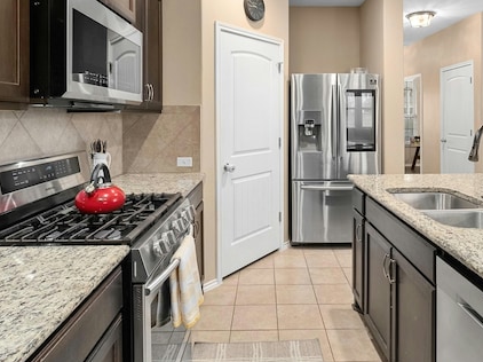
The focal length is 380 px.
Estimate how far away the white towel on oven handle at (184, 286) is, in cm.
158.9
